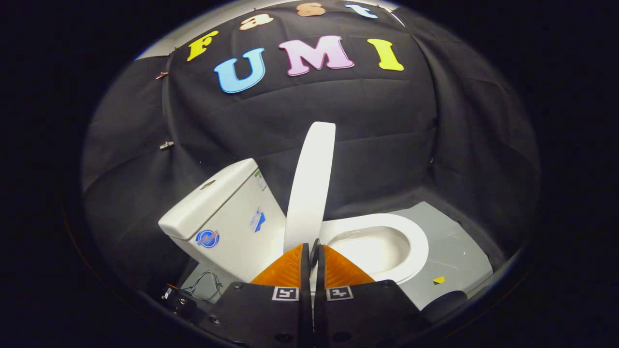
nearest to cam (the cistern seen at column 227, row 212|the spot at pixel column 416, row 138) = the cistern seen at column 227, row 212
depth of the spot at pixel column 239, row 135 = 29.3 in
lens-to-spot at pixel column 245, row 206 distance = 13.8 in
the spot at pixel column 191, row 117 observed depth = 26.8 in
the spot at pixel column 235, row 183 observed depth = 13.3 in
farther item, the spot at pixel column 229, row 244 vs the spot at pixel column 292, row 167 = the spot at pixel column 292, row 167
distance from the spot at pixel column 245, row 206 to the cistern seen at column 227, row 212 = 2.6 in
